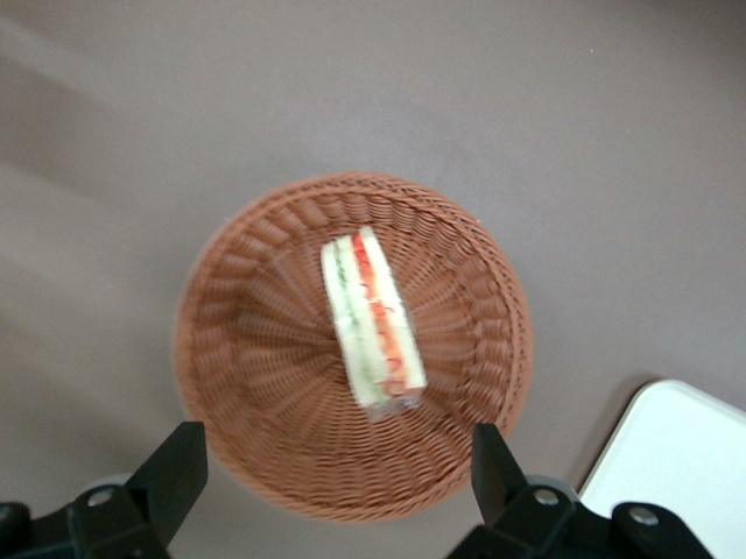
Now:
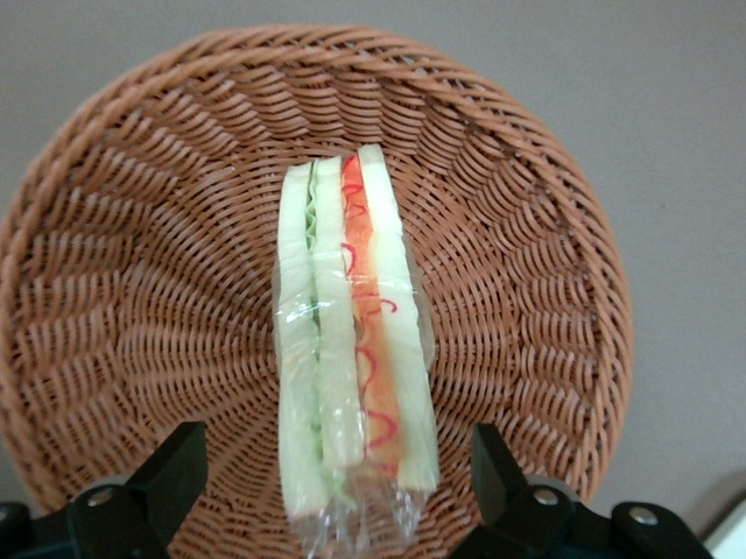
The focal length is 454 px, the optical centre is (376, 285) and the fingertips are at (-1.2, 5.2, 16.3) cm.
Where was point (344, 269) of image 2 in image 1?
[364, 296]
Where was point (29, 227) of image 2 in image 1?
[198, 304]
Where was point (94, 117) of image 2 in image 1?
[223, 241]
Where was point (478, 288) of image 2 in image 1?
[441, 292]
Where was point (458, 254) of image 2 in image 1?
[426, 275]
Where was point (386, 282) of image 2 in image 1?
[386, 299]
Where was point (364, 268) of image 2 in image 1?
[374, 294]
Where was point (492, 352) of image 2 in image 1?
[456, 329]
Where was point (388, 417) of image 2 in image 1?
[397, 359]
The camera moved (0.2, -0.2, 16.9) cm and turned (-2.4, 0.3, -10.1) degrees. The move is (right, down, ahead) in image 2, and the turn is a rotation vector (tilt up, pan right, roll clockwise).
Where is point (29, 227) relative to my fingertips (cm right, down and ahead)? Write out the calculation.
Same point in image 1: (198, 304)
Lens distortion: small
Corrected for the turn = (198, 304) rotated by (2.4, -0.3, 10.1) degrees = (196, 253)
Shift in x = 196 - 29 = 167 px
Pixels from centre = 196 - 376 = -180 px
Depth = (focal length * move right - pixels from centre * move ahead) / shift = (454 * 0.2 - (-180) * 16.9) / 167 = (90.8 - (-3042)) / 167 = 3132.8 / 167 = 18.8 cm
Right of the camera = (x - centre x) * depth / focal length = (29 - 376) * 18.8 / 454 = -14.4 cm
Down from the camera = (y - centre y) * depth / focal length = (227 - 285) * 18.8 / 454 = -2.4 cm
Offset = (right, down, depth) - fingertips = (-14.4, -2.4, 18.8) - (-1.2, 5.2, 16.3) = (-13.2, -7.6, 2.5) cm
Would the fingertips close on that exact spot? no
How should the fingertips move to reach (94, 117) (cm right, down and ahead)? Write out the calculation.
Same point in image 1: (223, 241)
Lens distortion: small
Corrected for the turn = (223, 241) rotated by (2.4, -0.3, 10.1) degrees = (231, 195)
Shift in x = 231 - 94 = 137 px
Pixels from centre = 231 - 376 = -145 px
Depth = (focal length * move right - pixels from centre * move ahead) / shift = (454 * 0.2 - (-145) * 16.9) / 137 = (90.8 - (-2450.5)) / 137 = 2541.3 / 137 = 18.5 cm
Right of the camera: about -11.6 cm
Down from the camera: about -7.0 cm
Offset = (right, down, depth) - fingertips = (-11.6, -7.0, 18.5) - (-1.2, 5.2, 16.3) = (-10.4, -12.2, 2.2) cm
Would the fingertips close on that exact spot? no
